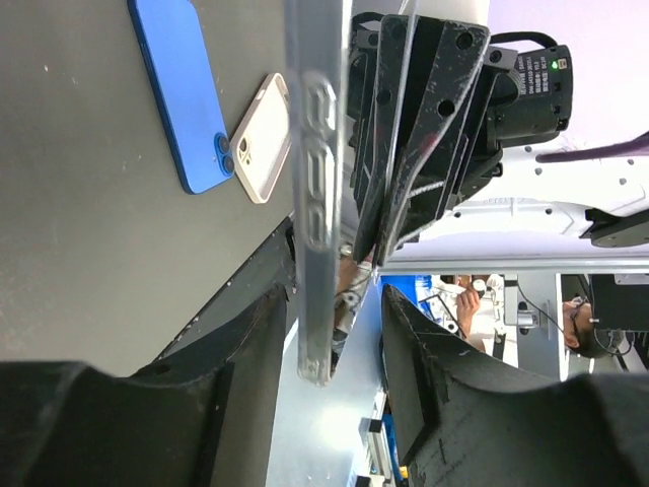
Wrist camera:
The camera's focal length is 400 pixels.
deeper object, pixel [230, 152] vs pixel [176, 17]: Pixel [230, 152].
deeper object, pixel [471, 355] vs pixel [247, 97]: Pixel [247, 97].
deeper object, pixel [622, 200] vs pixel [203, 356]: Pixel [622, 200].
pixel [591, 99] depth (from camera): 654 mm.
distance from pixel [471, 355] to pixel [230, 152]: 326 mm.
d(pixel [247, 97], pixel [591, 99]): 583 mm.
